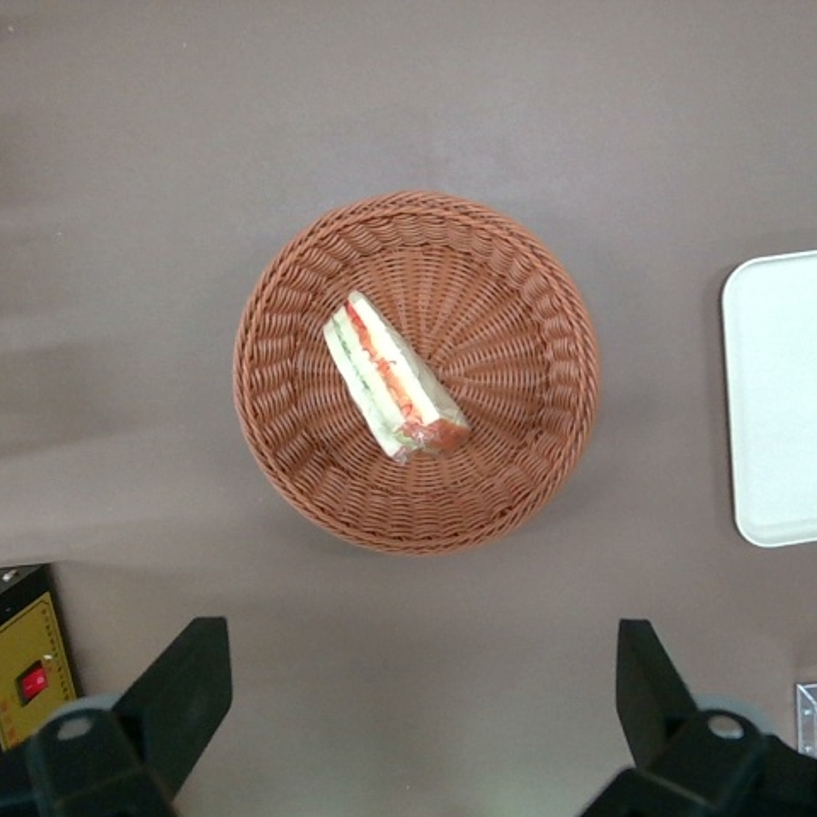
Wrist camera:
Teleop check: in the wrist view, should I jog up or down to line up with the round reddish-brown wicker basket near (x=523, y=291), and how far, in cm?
Up 9.1 centimetres
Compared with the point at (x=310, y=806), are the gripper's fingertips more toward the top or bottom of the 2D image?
Top
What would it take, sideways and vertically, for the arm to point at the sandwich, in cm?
Left 5.0 centimetres, then up 2.4 centimetres
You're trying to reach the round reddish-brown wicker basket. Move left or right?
Right
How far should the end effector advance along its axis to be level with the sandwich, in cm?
32.9 centimetres
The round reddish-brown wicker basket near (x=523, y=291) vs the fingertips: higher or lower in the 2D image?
Higher
